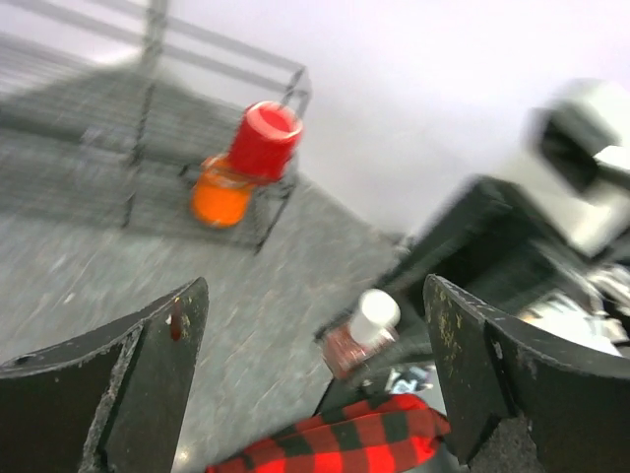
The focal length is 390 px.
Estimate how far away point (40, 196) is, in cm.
55.4
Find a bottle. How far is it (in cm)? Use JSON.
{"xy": [350, 342], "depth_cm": 18.9}
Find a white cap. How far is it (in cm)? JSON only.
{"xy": [377, 312], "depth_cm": 16.5}
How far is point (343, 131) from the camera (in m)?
0.811
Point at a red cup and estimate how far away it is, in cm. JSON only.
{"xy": [268, 137], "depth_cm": 50.9}
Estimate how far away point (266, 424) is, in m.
0.506
